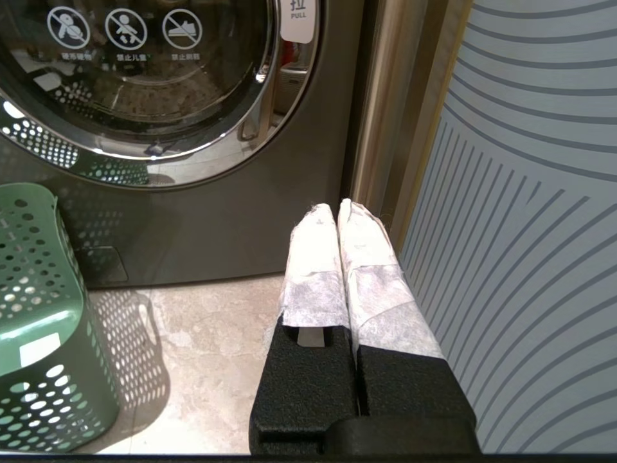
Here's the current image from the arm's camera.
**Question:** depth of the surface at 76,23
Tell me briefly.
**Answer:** The depth is 0.528 meters.

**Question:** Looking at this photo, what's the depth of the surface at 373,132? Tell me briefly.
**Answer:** I'd estimate 0.259 meters.

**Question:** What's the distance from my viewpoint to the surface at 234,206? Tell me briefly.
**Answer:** Roughly 0.769 meters from the viewpoint.

